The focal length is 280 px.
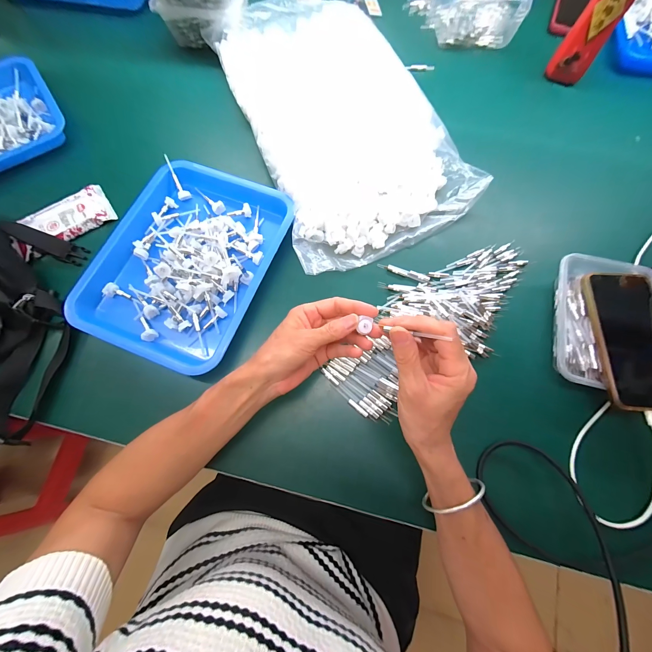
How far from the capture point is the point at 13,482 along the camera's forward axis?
3.214 ft

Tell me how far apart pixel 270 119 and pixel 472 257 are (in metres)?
0.385

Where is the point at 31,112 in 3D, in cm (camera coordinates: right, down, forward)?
(-50.7, -36.8, 48.5)

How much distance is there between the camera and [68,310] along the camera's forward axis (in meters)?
0.360

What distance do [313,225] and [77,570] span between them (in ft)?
1.361

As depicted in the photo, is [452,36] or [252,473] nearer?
[252,473]

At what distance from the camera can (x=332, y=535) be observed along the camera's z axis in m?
0.405

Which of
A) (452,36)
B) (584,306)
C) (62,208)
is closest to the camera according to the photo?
(584,306)

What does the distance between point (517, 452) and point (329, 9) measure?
0.821 m

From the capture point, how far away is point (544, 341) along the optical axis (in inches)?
14.91

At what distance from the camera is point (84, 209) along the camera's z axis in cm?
42.7

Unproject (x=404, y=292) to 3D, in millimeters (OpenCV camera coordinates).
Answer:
(109, -46, 388)

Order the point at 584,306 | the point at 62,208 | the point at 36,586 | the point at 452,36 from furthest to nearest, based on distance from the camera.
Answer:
the point at 452,36 > the point at 62,208 > the point at 584,306 > the point at 36,586

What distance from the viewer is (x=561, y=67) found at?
500 millimetres

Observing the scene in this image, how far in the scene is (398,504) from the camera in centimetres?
31.3

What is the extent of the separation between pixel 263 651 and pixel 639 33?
1095mm

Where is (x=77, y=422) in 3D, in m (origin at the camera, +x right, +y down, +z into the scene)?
(-0.336, 0.131, 0.381)

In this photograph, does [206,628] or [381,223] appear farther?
[381,223]

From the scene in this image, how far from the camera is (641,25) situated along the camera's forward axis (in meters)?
0.545

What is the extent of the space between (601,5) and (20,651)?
944 millimetres

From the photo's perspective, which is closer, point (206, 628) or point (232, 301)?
point (206, 628)

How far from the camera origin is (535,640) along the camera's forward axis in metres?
0.247

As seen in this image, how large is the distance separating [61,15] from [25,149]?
0.469 metres
